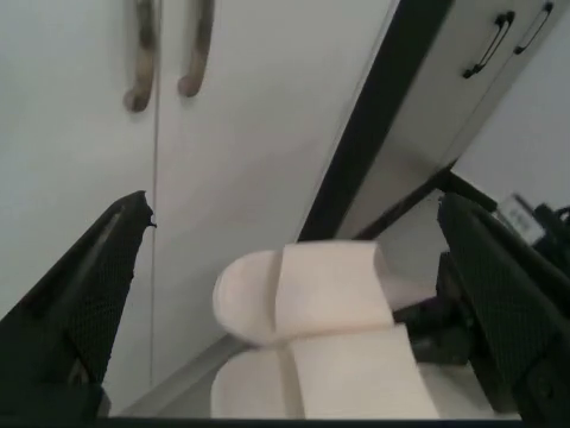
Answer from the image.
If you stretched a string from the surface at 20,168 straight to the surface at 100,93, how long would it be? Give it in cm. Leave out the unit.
5.3
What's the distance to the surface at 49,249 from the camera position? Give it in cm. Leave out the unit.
20.9
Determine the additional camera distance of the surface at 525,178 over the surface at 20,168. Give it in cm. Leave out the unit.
95.7
